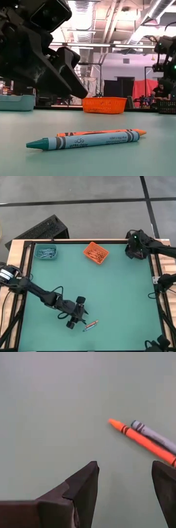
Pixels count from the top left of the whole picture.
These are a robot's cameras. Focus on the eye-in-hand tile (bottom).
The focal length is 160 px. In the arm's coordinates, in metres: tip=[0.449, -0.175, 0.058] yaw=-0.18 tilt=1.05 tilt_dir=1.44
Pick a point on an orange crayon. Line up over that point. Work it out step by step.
Orange crayon: pixel (146, 445)
Spot straight below the gripper: (125, 498)
Gap right in the image ≈ 0.025 m
Gap up in the image ≈ 0.050 m
Image right, in the arm's axes = (cos(yaw), sin(yaw)) = (cos(-0.18), sin(-0.18)) = (0.984, -0.179)
Image up, in the arm's axes = (-sin(yaw), cos(yaw)) = (0.179, 0.984)
Move = gap right * image right + gap up * image up = 0.025 * (0.984, -0.179) + 0.050 * (0.179, 0.984) = (0.034, 0.045) m
Target = tip + move = (0.449, -0.175) + (0.034, 0.045) = (0.483, -0.130) m
Length of the move = sqrt(0.034^2 + 0.045^2) = 0.056 m
Lined up before moving (within 0.02 m)? 0.056 >= 0.02, so no
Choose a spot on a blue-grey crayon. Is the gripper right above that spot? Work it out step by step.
Blue-grey crayon: pixel (173, 447)
Spot straight below the gripper: (125, 498)
Gap right in the image ≈ 0.051 m
Gap up in the image ≈ 0.044 m
Image right, in the arm's axes = (cos(yaw), sin(yaw)) = (cos(-0.18), sin(-0.18)) = (0.984, -0.179)
Image up, in the arm's axes = (-sin(yaw), cos(yaw)) = (0.179, 0.984)
Move = gap right * image right + gap up * image up = 0.051 * (0.984, -0.179) + 0.044 * (0.179, 0.984) = (0.058, 0.034) m
Target = tip + move = (0.449, -0.175) + (0.058, 0.034) = (0.507, -0.141) m
Length of the move = sqrt(0.058^2 + 0.034^2) = 0.067 m
Lined up (within 0.02 m)? 0.067 >= 0.02, so no
